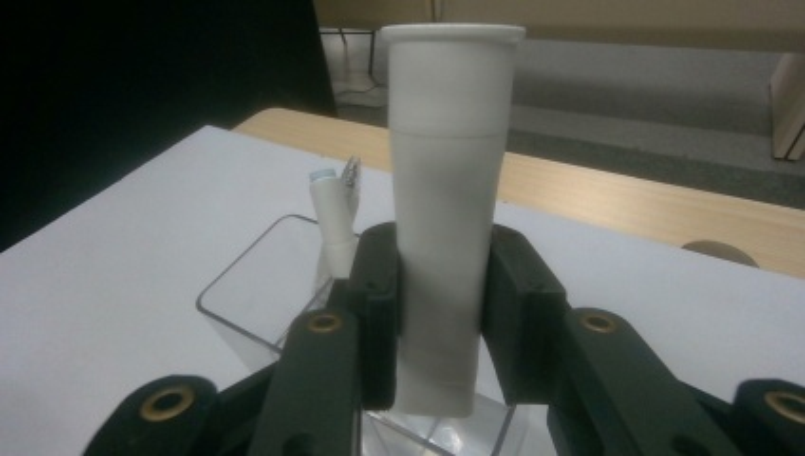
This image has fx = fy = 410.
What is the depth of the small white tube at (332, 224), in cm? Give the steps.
Physical size ≈ 1.2 cm
Opposite edges: (320, 227), (350, 220)
Size in pixels = √((350 − 320)² + (227 − 220)²) = 31 px
Depth = focal length × physical size ÷ size in pixels = 410 × 1.2 ÷ 31 = 15.9 cm
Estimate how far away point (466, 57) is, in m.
0.068
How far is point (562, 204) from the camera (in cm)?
35.8
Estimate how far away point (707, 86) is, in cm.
170.7
